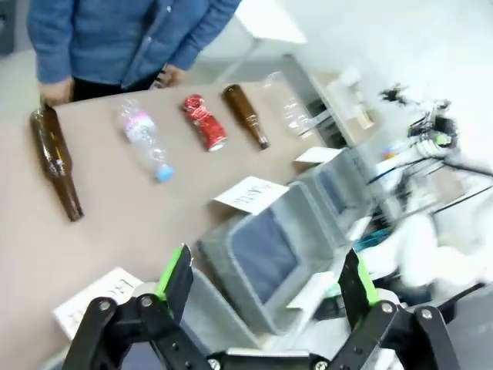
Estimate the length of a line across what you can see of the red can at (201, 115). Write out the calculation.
Actual size ≈ 13.6 cm
Opposite edges: (190, 96), (220, 147)
Size in pixels = √((220 − 190)² + (147 − 96)²) = 59 px
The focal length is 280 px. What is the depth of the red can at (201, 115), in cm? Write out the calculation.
Distance from the camera = focal length × actual size ÷ size in pixels = 280 × 13.6 ÷ 59 = 64.5 cm
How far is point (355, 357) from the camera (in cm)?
7.4
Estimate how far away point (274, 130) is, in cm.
83.5
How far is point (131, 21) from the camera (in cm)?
44.9
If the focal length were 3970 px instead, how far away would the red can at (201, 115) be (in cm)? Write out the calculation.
Distance from the camera = focal length × actual size ÷ size in pixels = 3970 × 13.6 ÷ 59 = 915.1 cm
